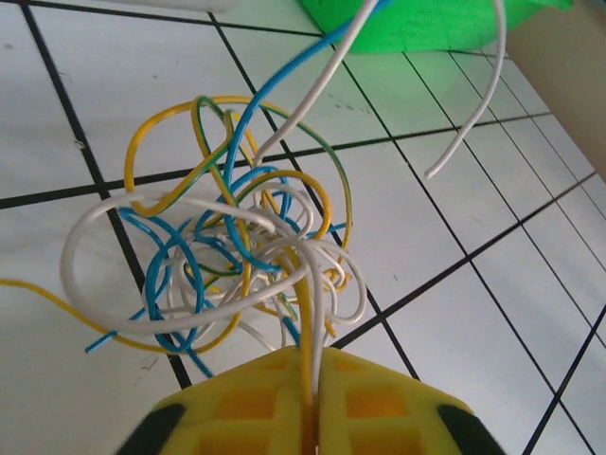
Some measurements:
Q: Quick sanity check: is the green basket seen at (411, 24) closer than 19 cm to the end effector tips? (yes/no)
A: No
